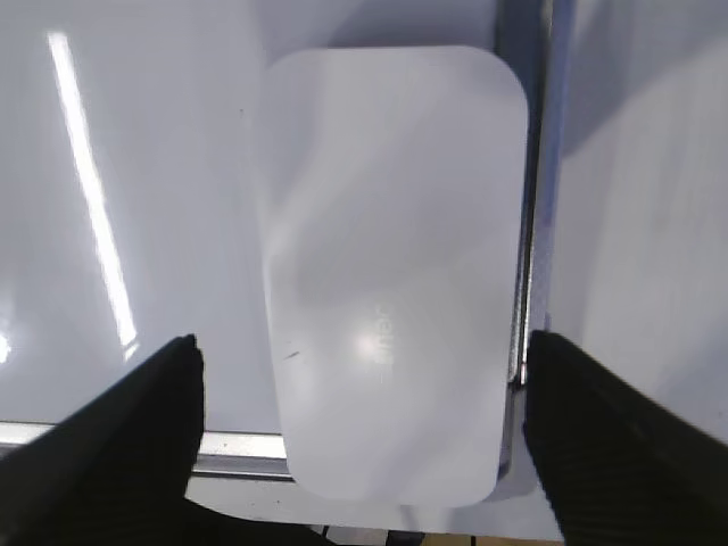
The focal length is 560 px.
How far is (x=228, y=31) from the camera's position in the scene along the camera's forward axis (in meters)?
0.158

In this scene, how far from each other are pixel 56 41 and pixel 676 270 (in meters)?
0.197

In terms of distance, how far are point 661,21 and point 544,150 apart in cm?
4.3

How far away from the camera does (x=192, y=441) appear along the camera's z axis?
0.335 ft

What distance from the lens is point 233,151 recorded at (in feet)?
0.562

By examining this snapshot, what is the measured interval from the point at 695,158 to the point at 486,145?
74 millimetres

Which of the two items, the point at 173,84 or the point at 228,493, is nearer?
the point at 173,84

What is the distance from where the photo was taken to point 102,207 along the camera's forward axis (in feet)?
0.603

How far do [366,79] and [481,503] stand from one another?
169 mm

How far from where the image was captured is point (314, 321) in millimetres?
141

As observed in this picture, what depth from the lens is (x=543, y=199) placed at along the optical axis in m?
0.162

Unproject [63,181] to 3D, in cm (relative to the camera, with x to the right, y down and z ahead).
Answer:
(-9.8, -2.3, 18.2)

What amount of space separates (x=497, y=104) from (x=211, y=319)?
0.409 ft

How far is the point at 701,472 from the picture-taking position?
0.069 m

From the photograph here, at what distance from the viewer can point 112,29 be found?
0.161 metres

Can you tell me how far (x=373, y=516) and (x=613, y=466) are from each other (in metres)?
0.165

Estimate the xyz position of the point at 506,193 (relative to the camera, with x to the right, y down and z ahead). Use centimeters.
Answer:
(3.2, -1.3, 12.7)

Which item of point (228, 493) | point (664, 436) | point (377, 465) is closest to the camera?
point (664, 436)

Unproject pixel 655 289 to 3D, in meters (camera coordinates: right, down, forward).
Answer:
(0.090, 0.012, 0.175)

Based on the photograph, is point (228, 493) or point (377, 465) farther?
point (228, 493)

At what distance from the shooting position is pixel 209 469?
20.1 cm

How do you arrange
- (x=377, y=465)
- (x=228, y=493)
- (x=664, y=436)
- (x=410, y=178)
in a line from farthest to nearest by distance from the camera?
(x=228, y=493) → (x=377, y=465) → (x=410, y=178) → (x=664, y=436)

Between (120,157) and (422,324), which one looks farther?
(120,157)
